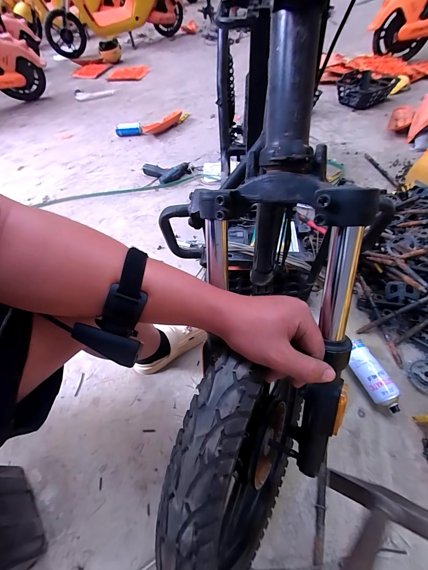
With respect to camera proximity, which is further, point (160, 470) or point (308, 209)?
point (308, 209)

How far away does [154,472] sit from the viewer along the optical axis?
0.646 m

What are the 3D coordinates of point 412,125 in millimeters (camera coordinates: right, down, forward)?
(1156, -933, 1530)

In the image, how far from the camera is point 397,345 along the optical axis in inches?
31.21

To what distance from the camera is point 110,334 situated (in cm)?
27.3

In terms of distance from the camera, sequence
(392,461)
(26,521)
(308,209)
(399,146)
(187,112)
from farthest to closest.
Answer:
(187,112) → (399,146) → (308,209) → (392,461) → (26,521)

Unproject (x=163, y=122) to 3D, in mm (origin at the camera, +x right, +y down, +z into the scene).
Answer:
(-346, -1111, 1793)

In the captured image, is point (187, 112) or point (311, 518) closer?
point (311, 518)

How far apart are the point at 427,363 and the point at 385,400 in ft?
0.656

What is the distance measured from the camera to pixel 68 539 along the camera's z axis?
0.588 meters

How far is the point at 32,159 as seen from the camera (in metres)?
1.682

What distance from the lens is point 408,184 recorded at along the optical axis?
1258 mm

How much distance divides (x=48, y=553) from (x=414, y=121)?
2.344 meters

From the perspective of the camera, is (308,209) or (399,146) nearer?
(308,209)

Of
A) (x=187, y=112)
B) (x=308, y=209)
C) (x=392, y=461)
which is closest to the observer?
(x=392, y=461)

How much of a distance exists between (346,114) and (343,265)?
2212mm

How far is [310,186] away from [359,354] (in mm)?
624

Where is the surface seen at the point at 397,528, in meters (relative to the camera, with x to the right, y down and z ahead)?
(0.384, 0.511, 0.551)

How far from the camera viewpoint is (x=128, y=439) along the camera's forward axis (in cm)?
69.1

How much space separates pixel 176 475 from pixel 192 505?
0.086 feet

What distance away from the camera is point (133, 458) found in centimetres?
66.5

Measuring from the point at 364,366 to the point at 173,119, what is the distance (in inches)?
73.06

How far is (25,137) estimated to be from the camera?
2021 millimetres
